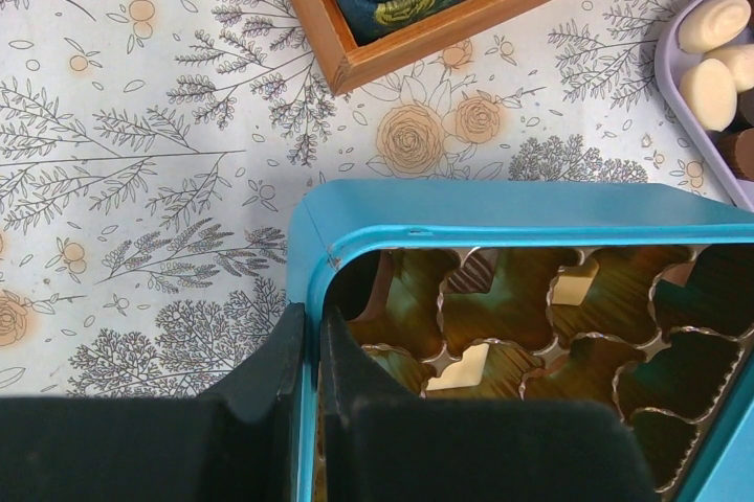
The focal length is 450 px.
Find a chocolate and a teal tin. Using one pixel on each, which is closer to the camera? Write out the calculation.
Chocolate: pixel (738, 146), depth ~ 24.9 cm
Teal tin: pixel (359, 217), depth ~ 13.6 cm
Depths: 13.6 < 24.9
Closer to the camera: teal tin
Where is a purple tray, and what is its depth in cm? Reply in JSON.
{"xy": [674, 62], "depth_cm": 25.7}
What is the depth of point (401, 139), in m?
0.25
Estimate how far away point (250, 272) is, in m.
0.24
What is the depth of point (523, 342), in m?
0.18
